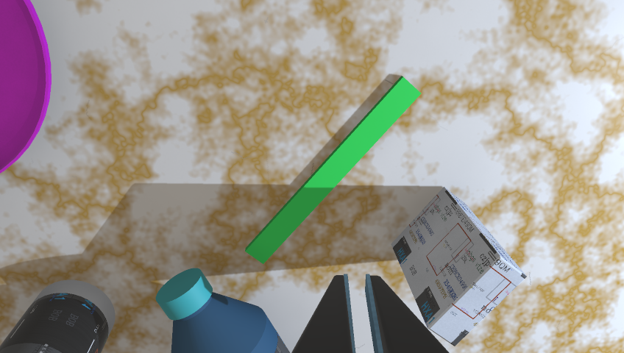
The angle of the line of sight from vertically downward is 21 degrees.
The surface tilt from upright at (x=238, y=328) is 26 degrees.
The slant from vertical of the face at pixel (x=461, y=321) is 90 degrees.
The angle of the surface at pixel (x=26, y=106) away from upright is 90 degrees.
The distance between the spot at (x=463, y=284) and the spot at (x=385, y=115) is 107 mm.
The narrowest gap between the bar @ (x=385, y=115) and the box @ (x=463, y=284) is 54 mm.
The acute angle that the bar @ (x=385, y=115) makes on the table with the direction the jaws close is 49 degrees.
